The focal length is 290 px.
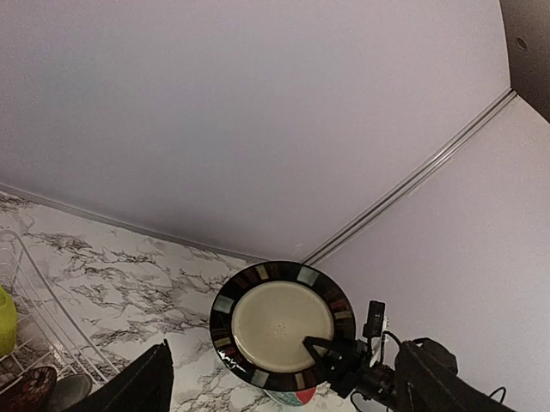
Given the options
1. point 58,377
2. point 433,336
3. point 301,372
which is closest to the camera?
point 58,377

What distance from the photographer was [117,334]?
398 millimetres

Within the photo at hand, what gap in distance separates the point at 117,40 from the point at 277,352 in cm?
52.3

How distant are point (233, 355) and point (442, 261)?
0.60m

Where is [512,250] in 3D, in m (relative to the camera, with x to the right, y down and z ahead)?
(0.598, 0.099, 0.579)

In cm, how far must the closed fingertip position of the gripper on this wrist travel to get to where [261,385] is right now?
37.7

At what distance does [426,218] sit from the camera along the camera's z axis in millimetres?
772

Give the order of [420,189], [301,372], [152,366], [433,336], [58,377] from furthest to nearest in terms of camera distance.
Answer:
1. [420,189]
2. [433,336]
3. [301,372]
4. [58,377]
5. [152,366]

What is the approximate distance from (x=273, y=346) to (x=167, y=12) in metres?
0.52

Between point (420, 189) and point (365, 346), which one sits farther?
point (420, 189)

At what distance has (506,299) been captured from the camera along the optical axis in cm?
55.7

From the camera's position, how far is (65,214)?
1.484 feet

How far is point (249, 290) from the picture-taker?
43.2cm

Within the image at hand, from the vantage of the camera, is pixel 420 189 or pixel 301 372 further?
pixel 420 189

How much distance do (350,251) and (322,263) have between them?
109 millimetres

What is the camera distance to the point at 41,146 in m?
0.37

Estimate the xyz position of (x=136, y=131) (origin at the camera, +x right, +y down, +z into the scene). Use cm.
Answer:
(-24.2, -13.5, 43.4)

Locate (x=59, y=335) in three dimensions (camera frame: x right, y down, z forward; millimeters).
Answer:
(-330, 184, 320)

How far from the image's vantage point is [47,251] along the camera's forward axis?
15.05 inches

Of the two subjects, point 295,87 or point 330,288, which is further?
point 295,87

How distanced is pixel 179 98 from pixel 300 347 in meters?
0.44

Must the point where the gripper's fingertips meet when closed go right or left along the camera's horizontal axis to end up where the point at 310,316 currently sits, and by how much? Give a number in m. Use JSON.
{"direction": "right", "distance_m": 0.045}

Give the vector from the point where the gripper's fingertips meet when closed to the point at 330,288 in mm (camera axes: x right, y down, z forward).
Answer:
(74, 63, 329)

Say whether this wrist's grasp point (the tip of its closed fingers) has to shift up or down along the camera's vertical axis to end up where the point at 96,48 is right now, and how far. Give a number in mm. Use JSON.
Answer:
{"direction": "up", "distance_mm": 282}

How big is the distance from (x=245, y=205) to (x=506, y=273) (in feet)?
2.26

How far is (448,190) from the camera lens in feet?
2.45

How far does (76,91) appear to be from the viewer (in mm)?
337
